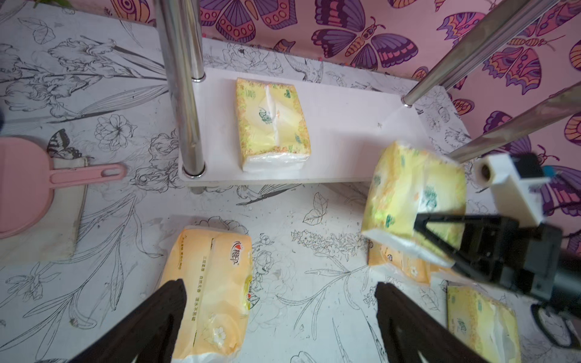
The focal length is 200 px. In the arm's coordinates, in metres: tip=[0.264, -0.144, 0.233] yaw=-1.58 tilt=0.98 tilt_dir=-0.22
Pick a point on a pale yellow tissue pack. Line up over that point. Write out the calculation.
Pale yellow tissue pack: at (275, 141)
Spot straight below the gripper: (238, 292)
Offset right in the picture: about 0.026 m
Offset up in the picture: about 0.165 m
Picture right, in the arm's axes = (cos(yaw), sin(yaw)) = (cos(-1.58), sin(-1.58)) = (-0.009, -1.000)
Picture up, in the arm's axes = (-sin(yaw), cos(yaw)) = (1.000, -0.009)
Move = offset right * picture right + offset up * picture up = 0.026 * (-0.009, -1.000) + 0.165 * (1.000, -0.009) = (0.165, -0.027) m
Target = tip + move = (0.264, -0.144) + (0.165, -0.027) = (0.429, -0.171) m
Distance to move = sqrt(0.165^2 + (-0.027)^2) = 0.167 m
Lined up before moving (within 0.02 m)? 0.167 >= 0.02, so no
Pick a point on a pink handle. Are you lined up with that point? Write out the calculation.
Pink handle: at (63, 178)
Spot straight below the gripper: (238, 292)
Offset right in the picture: about -0.237 m
Offset up in the picture: about 0.127 m
Picture right, in the arm's axes = (cos(yaw), sin(yaw)) = (cos(-1.58), sin(-1.58)) = (-0.009, -1.000)
Picture up, in the arm's axes = (-sin(yaw), cos(yaw)) = (1.000, -0.009)
Move = offset right * picture right + offset up * picture up = -0.237 * (-0.009, -1.000) + 0.127 * (1.000, -0.009) = (0.129, 0.236) m
Target = tip + move = (0.264, -0.144) + (0.129, 0.236) = (0.393, 0.092) m
Distance to move = sqrt(0.129^2 + 0.236^2) = 0.269 m
Lined up (within 0.02 m)? 0.269 >= 0.02, so no
